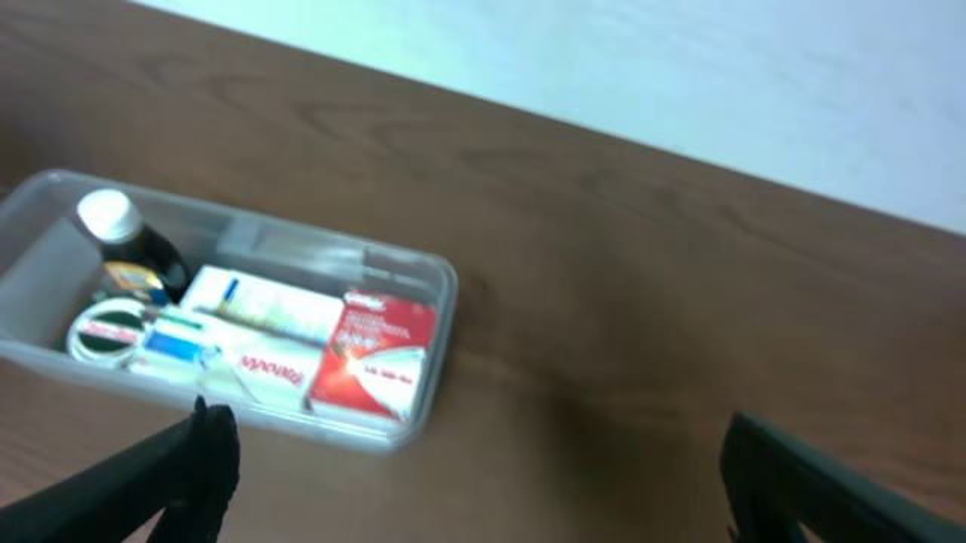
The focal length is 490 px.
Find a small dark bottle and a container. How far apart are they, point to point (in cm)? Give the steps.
Small dark bottle: pixel (142, 257), depth: about 35.5 cm
Container: pixel (310, 257), depth: about 38.3 cm
Offset across the image: about 11.4 cm
Depth offset = 38.3 - 35.5 = 2.8 cm
Distance = sqrt(offset across the image^2 + depth offset^2) = sqrt(11.4^2 + 2.8^2) = 11.7 cm
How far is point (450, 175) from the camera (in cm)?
53.5
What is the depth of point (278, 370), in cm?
34.0
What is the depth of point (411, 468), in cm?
36.7
